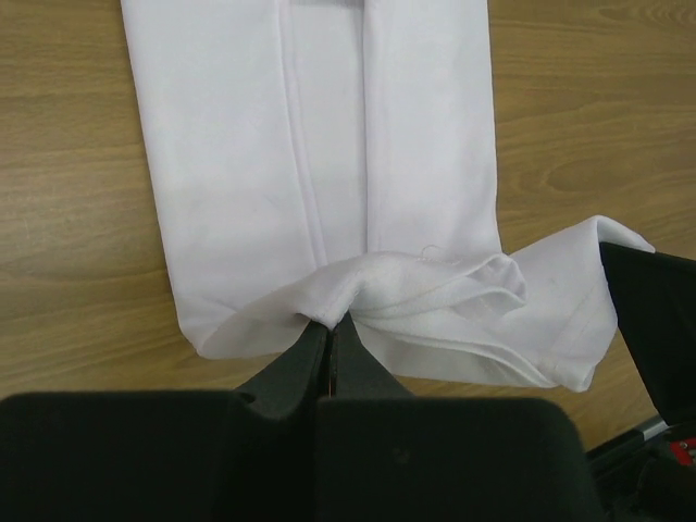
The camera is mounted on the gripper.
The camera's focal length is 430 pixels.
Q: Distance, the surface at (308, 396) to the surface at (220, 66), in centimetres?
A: I get 22.2 centimetres.
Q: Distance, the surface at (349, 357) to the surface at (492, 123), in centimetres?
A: I get 28.7 centimetres.
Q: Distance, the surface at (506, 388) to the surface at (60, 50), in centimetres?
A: I get 37.0 centimetres.
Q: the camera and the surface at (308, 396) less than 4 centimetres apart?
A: no
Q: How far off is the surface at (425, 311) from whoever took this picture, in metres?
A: Roughly 0.152 metres from the viewpoint.
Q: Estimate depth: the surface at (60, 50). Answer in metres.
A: Around 0.207 metres.
